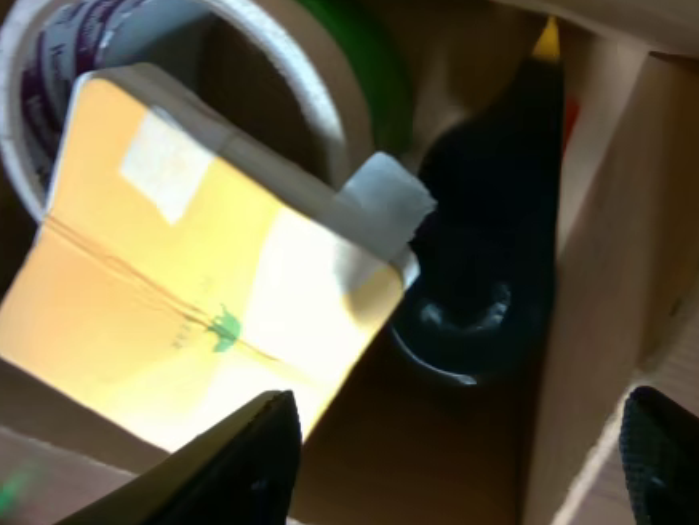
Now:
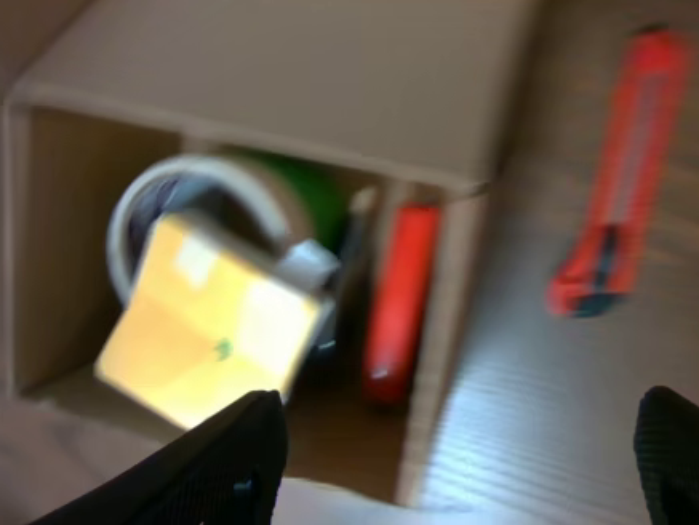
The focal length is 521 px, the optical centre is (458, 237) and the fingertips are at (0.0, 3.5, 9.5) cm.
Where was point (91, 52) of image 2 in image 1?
out of view
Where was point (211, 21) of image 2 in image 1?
out of view
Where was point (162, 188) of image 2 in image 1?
[88, 14]
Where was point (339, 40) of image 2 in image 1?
out of view
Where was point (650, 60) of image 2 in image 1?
out of view
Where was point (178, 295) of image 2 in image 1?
[132, 229]
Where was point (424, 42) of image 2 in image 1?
out of view
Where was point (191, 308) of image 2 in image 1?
[158, 254]
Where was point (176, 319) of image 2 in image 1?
[131, 272]
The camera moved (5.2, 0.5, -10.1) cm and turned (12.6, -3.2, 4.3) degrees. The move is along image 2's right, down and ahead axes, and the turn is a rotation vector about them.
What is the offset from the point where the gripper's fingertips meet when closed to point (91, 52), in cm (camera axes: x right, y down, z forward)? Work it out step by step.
In image 1: out of view, so can't triangulate
Depth by eye ~ 21.3 cm
Right of the camera ~ -15.2 cm
Down from the camera ~ -7.7 cm
From the fingertips = (right, down, depth) - fingertips = (-15.2, -7.7, 21.3) - (0.0, 3.5, 9.5) = (-15.2, -11.2, 11.8) cm
Would closing now pinch that exact spot? no
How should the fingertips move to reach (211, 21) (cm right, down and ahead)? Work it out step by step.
In image 1: out of view, so can't triangulate
Depth by eye ~ 22.3 cm
Right of the camera ~ -10.7 cm
Down from the camera ~ -9.4 cm
From the fingertips = (right, down, depth) - fingertips = (-10.7, -9.4, 22.3) - (0.0, 3.5, 9.5) = (-10.7, -12.9, 12.8) cm
Would closing now pinch that exact spot? no
